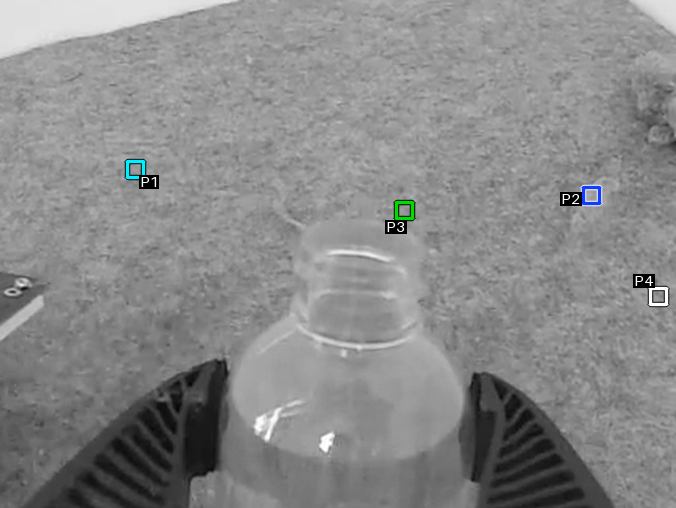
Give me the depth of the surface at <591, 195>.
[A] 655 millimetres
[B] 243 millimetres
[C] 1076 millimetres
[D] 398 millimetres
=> [D]
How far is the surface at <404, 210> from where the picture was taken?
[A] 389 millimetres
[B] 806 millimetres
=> [A]
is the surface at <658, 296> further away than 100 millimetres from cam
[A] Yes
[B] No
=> [A]
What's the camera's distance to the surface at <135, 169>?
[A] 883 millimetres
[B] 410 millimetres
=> [B]
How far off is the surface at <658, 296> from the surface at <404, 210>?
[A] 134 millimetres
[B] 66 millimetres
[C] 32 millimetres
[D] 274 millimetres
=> [A]
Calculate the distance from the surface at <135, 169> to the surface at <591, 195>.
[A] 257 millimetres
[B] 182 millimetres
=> [A]
